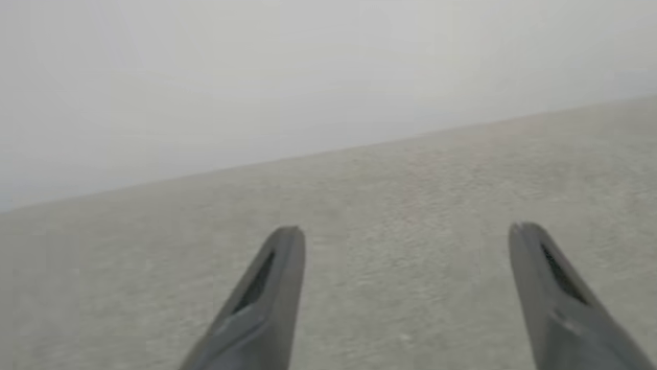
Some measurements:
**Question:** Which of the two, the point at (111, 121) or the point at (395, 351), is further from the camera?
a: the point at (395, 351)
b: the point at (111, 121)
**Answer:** b

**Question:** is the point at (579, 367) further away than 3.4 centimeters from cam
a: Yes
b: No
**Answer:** a

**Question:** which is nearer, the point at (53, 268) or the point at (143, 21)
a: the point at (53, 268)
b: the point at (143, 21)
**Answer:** a

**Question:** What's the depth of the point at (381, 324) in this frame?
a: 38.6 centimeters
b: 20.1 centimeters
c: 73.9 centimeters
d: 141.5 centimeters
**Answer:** b

